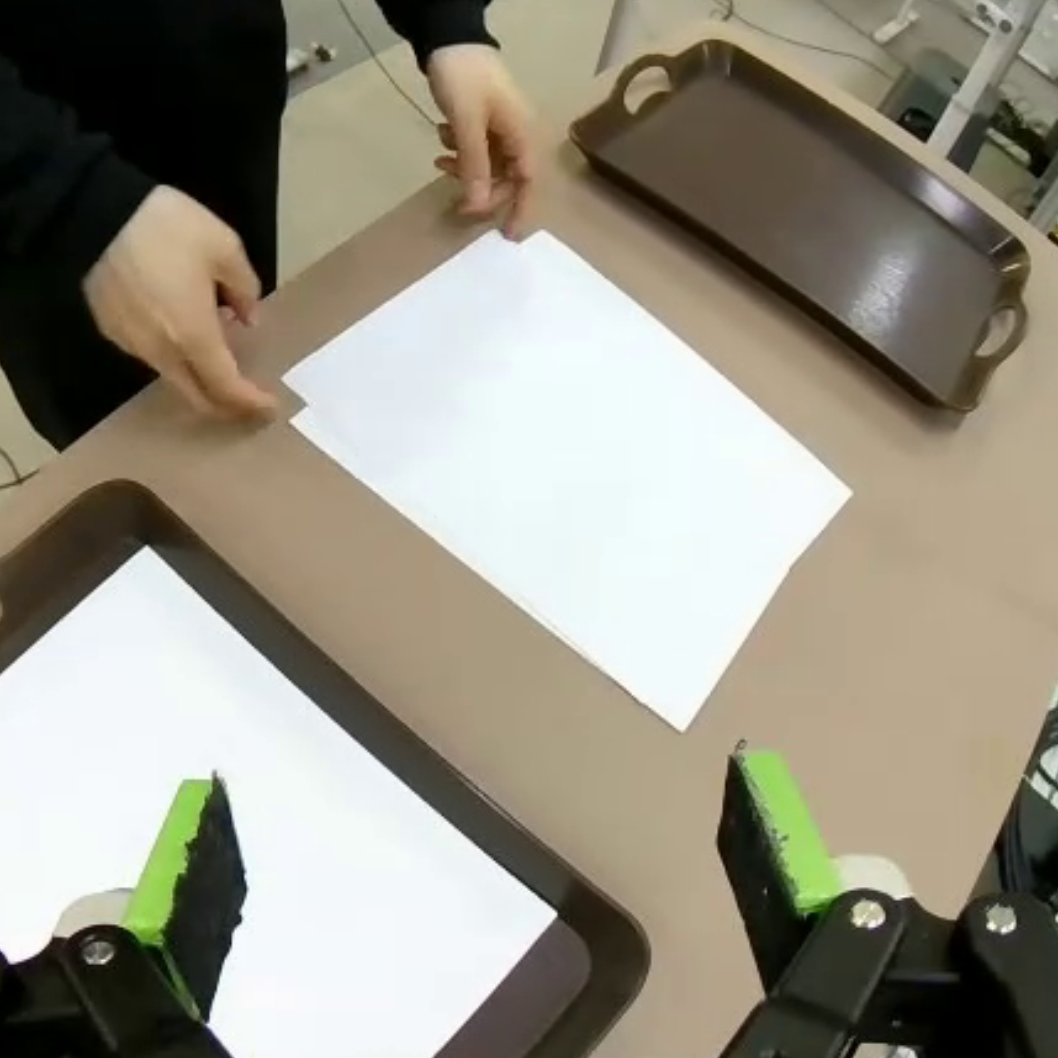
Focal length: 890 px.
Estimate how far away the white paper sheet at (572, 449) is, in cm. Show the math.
Actual span ≈ 31.5 cm
Edges: (388, 304), (767, 603)
Span in the image = √((767 − 388)² + (603 − 304)²) = 483 px
Distance from the camera = focal length × actual span / span in the image = 890 × 31.5 / 483 = 58.0 cm
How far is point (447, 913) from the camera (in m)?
0.408
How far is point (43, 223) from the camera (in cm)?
41.5
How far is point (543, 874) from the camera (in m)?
0.411
